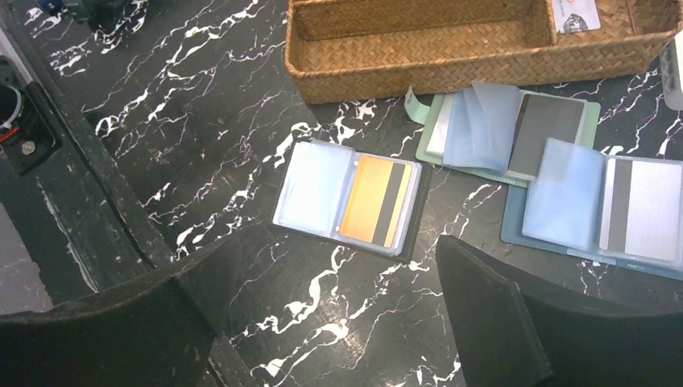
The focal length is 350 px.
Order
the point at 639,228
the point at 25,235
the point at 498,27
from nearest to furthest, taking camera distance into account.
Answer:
the point at 639,228, the point at 498,27, the point at 25,235

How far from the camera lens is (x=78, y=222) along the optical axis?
1.432 feet

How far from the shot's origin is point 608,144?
0.338 metres

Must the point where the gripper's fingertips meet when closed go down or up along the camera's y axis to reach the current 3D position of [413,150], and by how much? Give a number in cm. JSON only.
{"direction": "up", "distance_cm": 6.9}

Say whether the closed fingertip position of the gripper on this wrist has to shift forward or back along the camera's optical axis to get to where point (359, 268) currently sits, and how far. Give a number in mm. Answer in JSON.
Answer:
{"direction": "forward", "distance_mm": 209}

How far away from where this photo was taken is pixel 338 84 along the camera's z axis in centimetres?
35.6

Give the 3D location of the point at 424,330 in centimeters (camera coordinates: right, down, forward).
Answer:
(7.9, 12.8, 33.4)

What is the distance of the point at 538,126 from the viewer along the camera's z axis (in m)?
0.339

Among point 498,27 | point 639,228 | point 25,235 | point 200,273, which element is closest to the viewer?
point 200,273

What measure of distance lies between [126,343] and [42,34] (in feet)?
2.165

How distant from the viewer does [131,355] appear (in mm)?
72

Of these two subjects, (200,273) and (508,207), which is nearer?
(200,273)

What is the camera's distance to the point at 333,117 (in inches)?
15.69

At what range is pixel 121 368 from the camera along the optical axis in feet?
0.226

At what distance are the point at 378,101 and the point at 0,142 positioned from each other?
518 millimetres

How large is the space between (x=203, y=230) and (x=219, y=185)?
0.056 metres

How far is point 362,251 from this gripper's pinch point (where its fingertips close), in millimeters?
216

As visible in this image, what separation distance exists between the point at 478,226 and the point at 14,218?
573 mm

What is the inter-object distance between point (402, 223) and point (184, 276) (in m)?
0.268

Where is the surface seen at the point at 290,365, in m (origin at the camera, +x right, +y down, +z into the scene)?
(-0.052, 0.170, 0.351)

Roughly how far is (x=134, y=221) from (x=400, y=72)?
1.159ft

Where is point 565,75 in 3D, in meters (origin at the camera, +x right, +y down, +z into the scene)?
(0.216, -0.117, 0.333)

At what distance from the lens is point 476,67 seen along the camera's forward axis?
32.6 centimetres

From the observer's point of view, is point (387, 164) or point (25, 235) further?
point (25, 235)

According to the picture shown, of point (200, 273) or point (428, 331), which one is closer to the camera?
point (200, 273)

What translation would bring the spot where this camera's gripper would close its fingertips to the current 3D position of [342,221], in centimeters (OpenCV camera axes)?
(0.2, 0.6, 21.1)

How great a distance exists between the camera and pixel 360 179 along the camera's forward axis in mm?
365
